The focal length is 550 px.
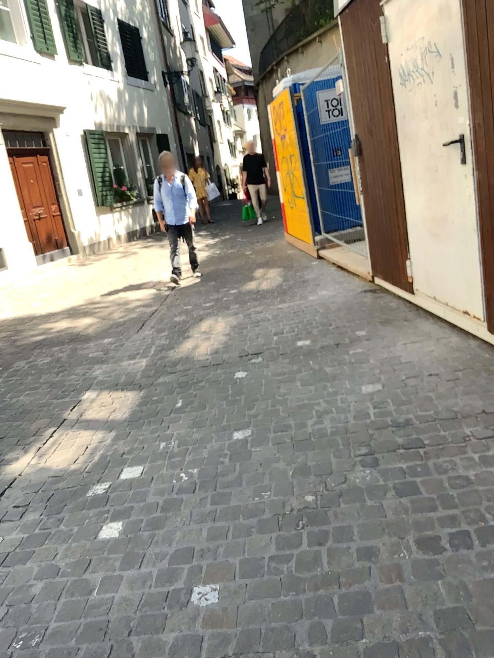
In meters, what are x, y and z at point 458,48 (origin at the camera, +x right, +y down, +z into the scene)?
(1.09, -1.44, 2.85)

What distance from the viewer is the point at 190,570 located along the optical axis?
6.42 feet

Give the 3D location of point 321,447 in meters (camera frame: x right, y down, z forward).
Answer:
(0.35, 0.57, 2.59)

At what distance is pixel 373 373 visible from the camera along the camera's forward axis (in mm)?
3324

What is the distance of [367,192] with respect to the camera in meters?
4.58

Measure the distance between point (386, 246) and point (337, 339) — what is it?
3.52 feet

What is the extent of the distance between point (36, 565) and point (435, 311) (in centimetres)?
297

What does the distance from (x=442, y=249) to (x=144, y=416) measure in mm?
2153

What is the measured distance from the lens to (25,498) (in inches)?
104

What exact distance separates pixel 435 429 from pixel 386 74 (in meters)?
2.63

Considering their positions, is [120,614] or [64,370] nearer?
[120,614]

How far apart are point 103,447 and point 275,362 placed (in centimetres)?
131

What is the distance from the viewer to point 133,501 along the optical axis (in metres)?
2.45

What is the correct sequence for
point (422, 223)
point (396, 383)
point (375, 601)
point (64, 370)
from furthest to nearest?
point (64, 370) > point (422, 223) > point (396, 383) > point (375, 601)

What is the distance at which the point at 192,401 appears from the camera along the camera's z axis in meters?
3.43

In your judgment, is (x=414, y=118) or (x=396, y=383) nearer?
(x=396, y=383)

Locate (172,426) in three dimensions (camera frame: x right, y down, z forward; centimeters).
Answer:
(-43, 57, 312)

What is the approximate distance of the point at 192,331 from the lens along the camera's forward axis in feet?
16.1

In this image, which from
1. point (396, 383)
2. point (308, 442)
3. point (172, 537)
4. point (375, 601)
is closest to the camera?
point (375, 601)

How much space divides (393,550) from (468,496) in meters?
0.40

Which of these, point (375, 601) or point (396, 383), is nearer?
point (375, 601)

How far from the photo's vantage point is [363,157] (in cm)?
449

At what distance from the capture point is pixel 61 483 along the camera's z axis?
2.72m
